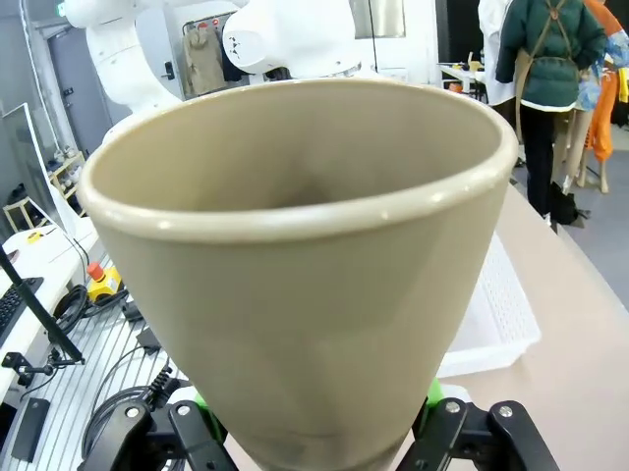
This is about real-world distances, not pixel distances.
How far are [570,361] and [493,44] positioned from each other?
75.52 inches

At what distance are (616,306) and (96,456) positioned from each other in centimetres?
200.7

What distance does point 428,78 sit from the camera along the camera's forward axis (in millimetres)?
3709

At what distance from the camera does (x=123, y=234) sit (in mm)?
50

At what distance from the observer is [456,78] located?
2.903 meters

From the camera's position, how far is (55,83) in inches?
130.14

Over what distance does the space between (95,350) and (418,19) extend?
413.9 cm

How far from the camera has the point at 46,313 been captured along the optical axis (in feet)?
1.515

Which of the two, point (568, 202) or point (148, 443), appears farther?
point (568, 202)

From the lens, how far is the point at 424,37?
3433mm

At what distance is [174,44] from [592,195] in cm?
405.3

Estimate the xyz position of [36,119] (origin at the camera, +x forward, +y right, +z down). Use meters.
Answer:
(2.309, -2.502, -1.127)

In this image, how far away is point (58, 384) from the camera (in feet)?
1.885

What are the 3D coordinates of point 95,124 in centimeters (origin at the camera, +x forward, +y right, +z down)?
(383.3, -291.0, -159.3)

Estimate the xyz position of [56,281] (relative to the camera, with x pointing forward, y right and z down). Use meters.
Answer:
(0.769, -0.700, 0.093)

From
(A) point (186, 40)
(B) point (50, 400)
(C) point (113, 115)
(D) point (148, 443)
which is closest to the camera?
(D) point (148, 443)

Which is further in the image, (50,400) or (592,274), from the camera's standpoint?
(592,274)

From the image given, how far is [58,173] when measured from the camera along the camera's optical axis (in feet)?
7.776

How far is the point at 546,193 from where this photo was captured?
5.842ft

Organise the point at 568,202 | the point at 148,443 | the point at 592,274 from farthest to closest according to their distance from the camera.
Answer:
1. the point at 568,202
2. the point at 592,274
3. the point at 148,443

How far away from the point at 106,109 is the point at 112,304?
4.186 metres

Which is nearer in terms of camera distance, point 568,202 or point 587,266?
point 587,266

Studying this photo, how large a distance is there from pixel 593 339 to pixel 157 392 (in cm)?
67.0
